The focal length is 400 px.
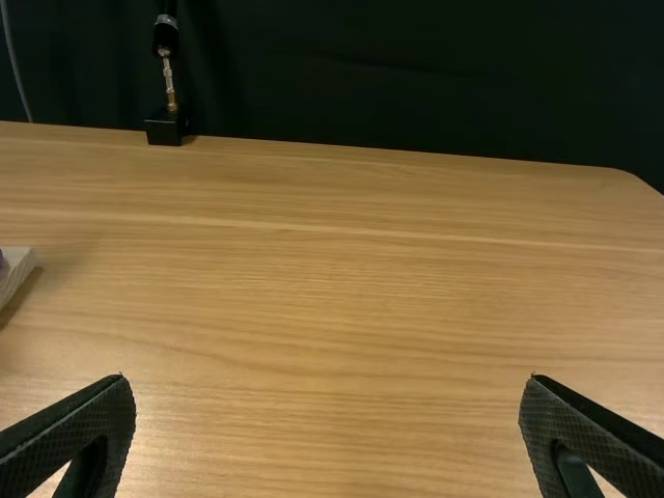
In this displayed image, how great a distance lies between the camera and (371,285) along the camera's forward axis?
35.2 centimetres

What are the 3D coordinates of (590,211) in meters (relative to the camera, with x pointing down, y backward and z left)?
(-0.049, -0.494, -0.329)

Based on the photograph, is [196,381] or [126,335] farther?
[126,335]

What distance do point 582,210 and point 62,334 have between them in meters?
0.559

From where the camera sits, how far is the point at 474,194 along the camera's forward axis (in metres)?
0.508

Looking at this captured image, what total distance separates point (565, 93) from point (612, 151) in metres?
0.146

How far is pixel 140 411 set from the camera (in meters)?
0.242

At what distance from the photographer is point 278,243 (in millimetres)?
393

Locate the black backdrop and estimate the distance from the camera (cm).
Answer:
(415, 93), 66.4 cm

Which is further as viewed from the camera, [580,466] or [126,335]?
[126,335]

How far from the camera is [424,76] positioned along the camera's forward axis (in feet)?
2.130

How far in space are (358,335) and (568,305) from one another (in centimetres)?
19.3

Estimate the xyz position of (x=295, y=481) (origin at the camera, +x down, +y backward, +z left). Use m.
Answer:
(0.126, -0.217, 0.016)

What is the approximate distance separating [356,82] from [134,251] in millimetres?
463

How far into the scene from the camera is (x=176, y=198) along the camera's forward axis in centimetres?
44.7

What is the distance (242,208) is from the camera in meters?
0.440

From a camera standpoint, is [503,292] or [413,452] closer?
[413,452]

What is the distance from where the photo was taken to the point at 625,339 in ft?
1.054
